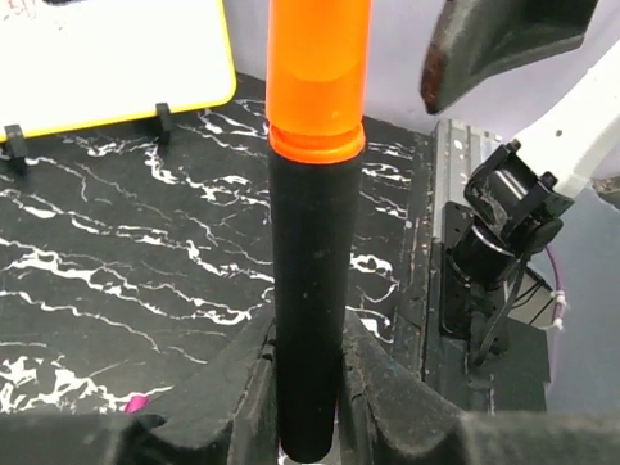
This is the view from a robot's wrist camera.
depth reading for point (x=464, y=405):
47.9 cm.
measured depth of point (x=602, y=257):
68.7 cm.
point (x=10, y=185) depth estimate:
51.2 cm.
